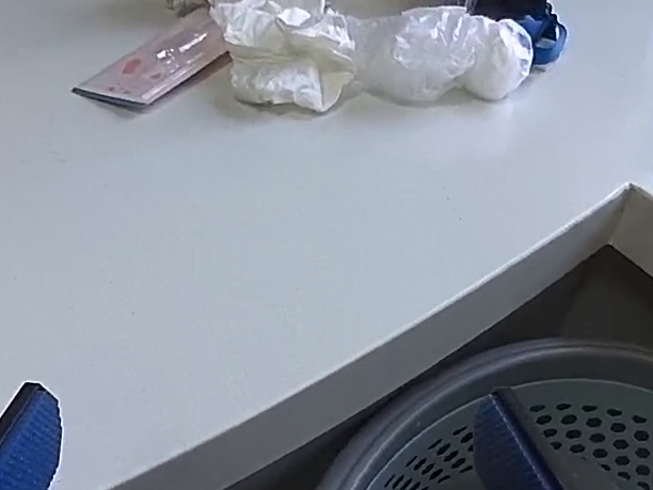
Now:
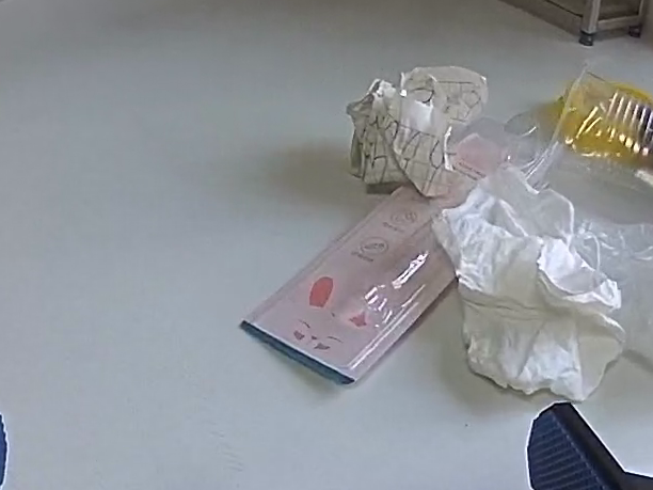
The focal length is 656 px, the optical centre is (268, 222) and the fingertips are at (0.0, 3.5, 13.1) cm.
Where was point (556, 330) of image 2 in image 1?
[299, 65]
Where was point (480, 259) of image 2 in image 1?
[244, 28]
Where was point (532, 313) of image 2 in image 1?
[281, 57]
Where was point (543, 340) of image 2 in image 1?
[287, 70]
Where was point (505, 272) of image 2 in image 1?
[262, 35]
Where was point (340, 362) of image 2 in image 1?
[137, 96]
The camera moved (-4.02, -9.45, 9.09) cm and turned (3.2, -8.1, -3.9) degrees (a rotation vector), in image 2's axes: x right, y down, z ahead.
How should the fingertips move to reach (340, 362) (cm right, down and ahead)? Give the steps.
In image 1: (137, 96)
Lens distortion: small
With the camera's turn undone = (137, 96) rotated by (-3.2, 8.1, 3.9) degrees = (239, 130)
Disparity in y = 130 − 362 = -232 px
Pixels from centre = 130 − 222 = -92 px
Depth = (focal length × move down − pixels from centre × move ahead) ÷ disparity = (656 × (-9.45) − (-92) × 9.09) ÷ (-232) = (-6199.2 − (-836.28)) ÷ (-232) = -5362.92 ÷ (-232) = 23.1 cm
Right of the camera = (x − centre x) × depth ÷ focal length = (340 − 268) × 23.1 ÷ 656 = 2.5 cm
Down from the camera = (y − centre y) × depth ÷ focal length = (362 − 222) × 23.1 ÷ 656 = 4.9 cm
From the fingertips = (right, down, depth) − fingertips = (2.5, 4.9, 23.1) − (0.0, 3.5, 13.1) = (2.5, 1.4, 10.0) cm
Between the fingers? no
